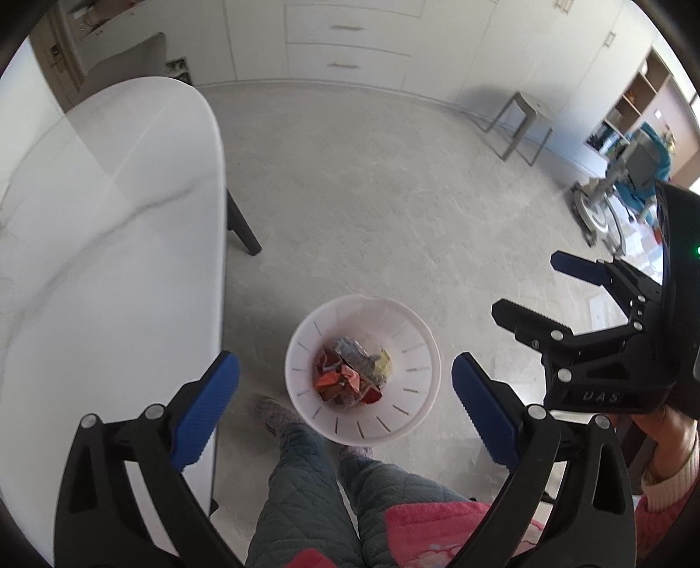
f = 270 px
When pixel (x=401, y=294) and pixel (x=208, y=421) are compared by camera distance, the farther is pixel (x=401, y=294).
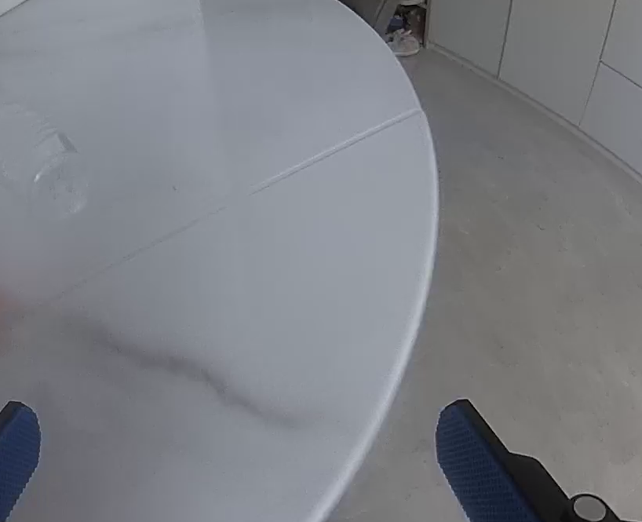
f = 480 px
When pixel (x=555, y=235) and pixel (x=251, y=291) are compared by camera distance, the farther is pixel (x=555, y=235).
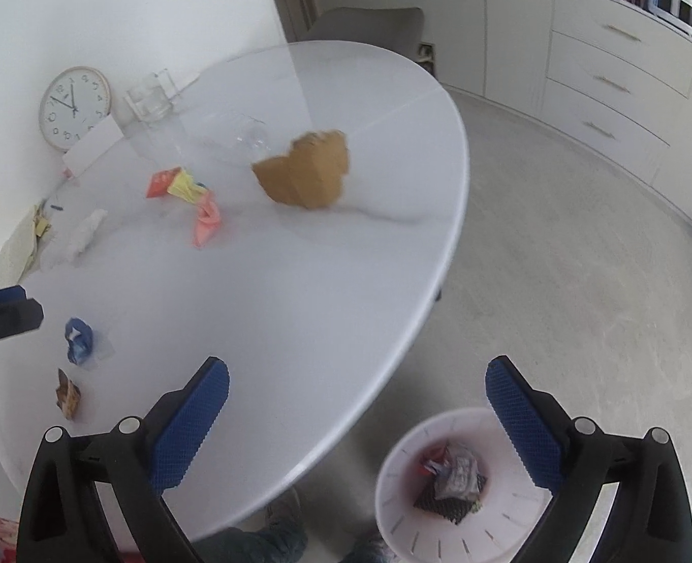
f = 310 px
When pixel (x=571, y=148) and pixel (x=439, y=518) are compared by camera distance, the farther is pixel (x=571, y=148).
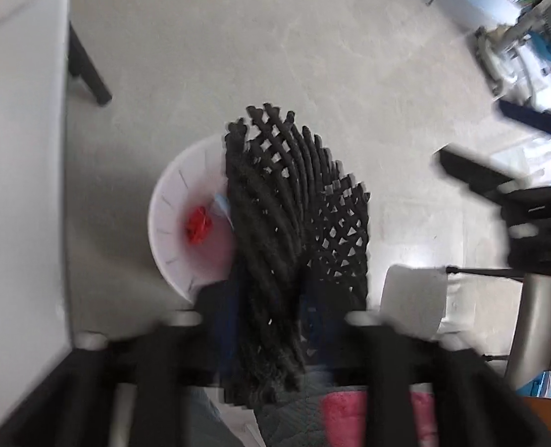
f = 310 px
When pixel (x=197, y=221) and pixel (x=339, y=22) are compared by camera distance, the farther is pixel (x=339, y=22).
